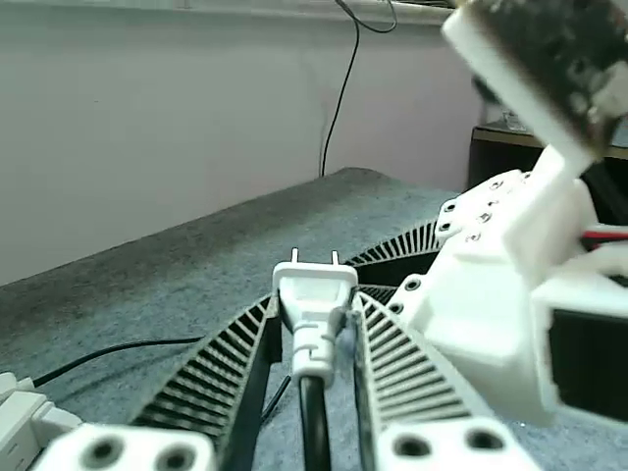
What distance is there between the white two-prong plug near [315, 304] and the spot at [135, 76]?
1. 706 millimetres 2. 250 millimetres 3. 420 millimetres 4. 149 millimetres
3
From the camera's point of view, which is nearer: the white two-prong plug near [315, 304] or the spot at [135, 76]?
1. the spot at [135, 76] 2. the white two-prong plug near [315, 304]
2
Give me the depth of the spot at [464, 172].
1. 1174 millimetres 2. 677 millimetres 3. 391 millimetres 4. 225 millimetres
1
